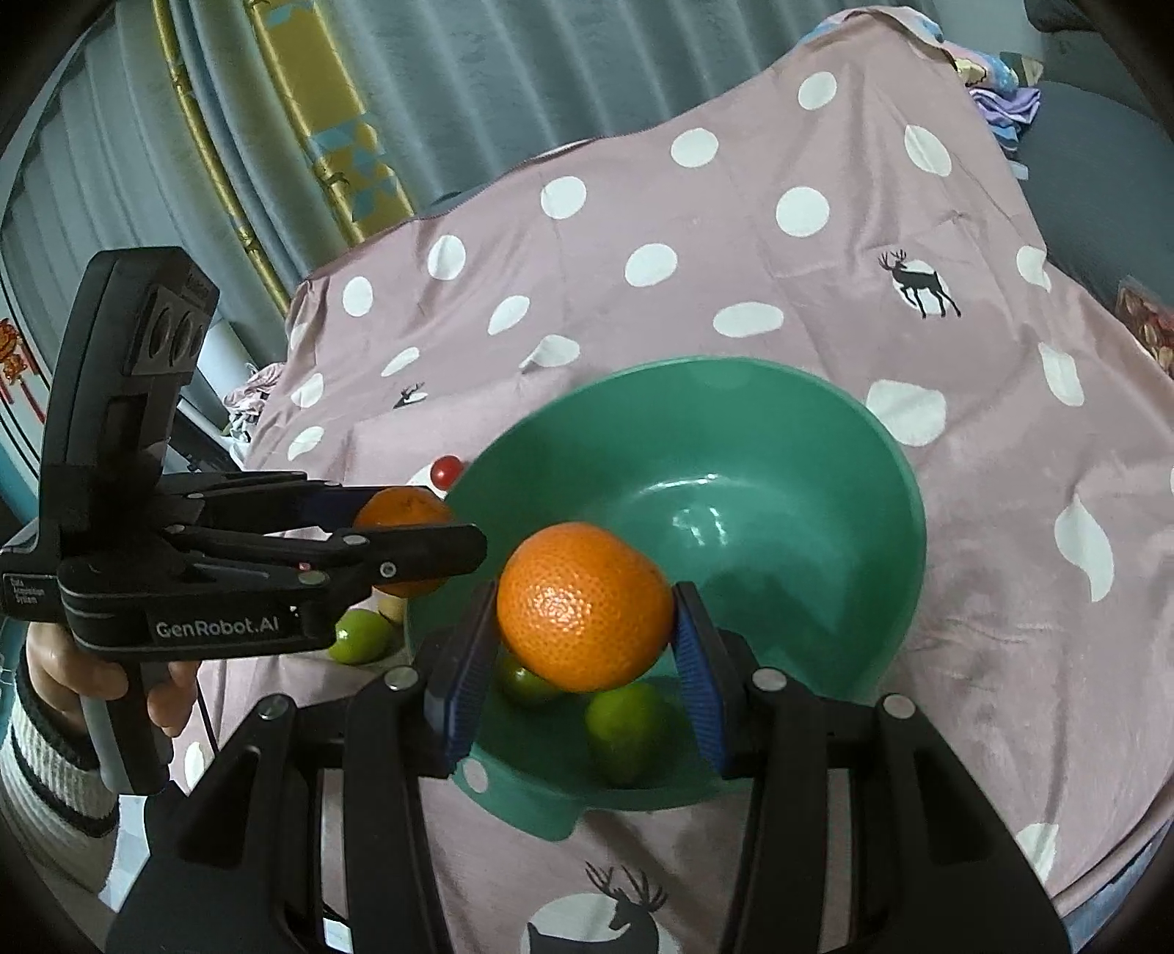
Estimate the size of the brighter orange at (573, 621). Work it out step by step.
Real span ≈ 3.7 cm
Opposite edges: (538, 674), (626, 544)
Span in pixels = √((626 - 538)² + (674 - 544)²) = 157 px
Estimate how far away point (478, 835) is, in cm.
15.1
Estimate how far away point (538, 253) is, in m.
0.575
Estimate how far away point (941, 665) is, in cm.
14.0
